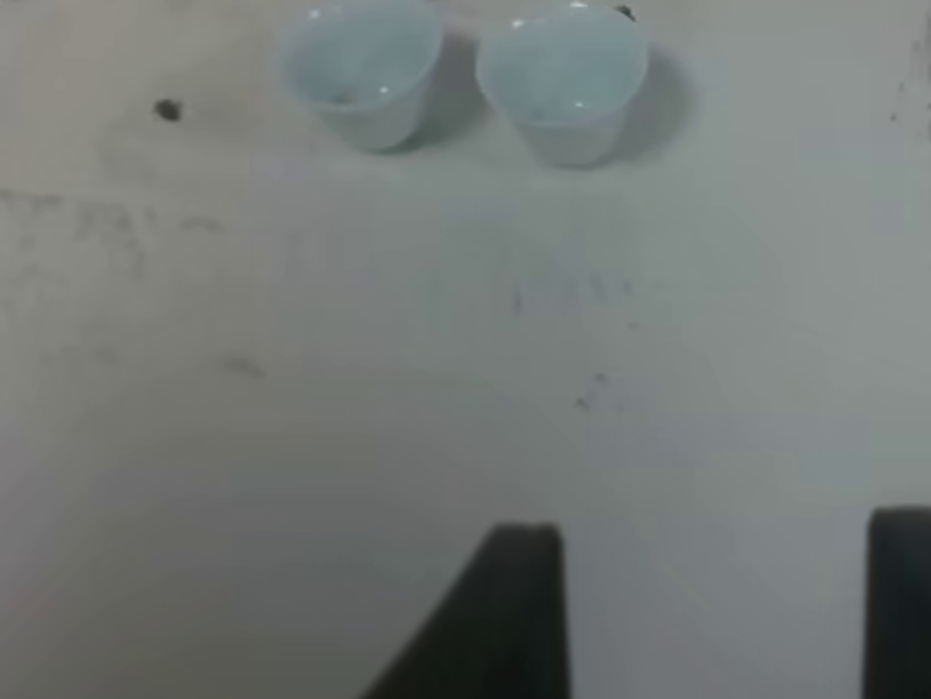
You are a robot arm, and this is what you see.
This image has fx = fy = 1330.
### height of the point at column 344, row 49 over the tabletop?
29mm

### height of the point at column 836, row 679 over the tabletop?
0mm

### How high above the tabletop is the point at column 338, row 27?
37mm

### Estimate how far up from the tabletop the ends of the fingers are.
241mm

